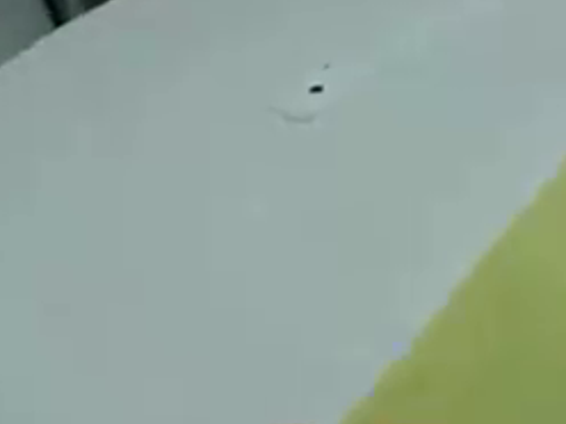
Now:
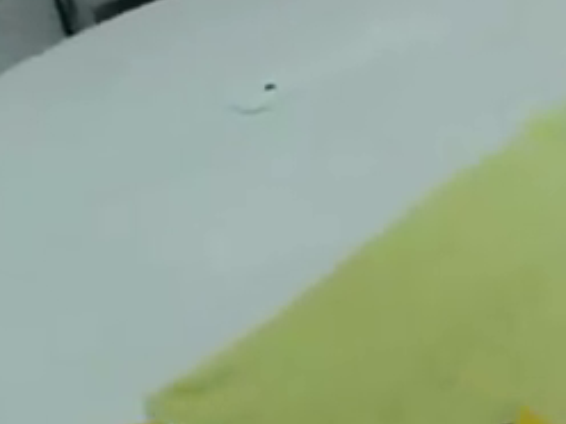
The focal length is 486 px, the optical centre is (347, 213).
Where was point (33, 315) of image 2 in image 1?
[106, 366]
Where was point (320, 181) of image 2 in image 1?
[391, 202]
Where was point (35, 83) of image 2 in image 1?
[38, 79]
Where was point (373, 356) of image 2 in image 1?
[482, 394]
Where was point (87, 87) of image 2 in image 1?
[100, 85]
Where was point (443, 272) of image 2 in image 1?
[532, 303]
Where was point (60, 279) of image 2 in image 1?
[127, 322]
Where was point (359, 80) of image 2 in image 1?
[403, 79]
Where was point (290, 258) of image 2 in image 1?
[380, 293]
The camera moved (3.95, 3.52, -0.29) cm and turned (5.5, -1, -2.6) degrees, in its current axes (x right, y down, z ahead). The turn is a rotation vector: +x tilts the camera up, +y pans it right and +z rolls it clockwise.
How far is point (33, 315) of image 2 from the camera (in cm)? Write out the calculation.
Match in image 1: (106, 366)
Lens distortion: too large to triangulate
Depth ≈ 19.4 cm
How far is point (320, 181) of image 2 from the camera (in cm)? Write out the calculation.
Match in image 1: (391, 202)
Lens distortion: small
Corrected for the turn = (391, 202) rotated by (-5.5, 1, 2.6) degrees = (399, 251)
Disparity in x = 399 − 320 = 79 px
Pixels from centre = 399 − 347 = 52 px
Depth = (focal length × move right − pixels from centre × move ahead) / disparity = (486 × 3.95 − 52 × (-0.29)) / 79 = (1919.7 − (-15.08)) / 79 = 1934.78 / 79 = 24.5 cm
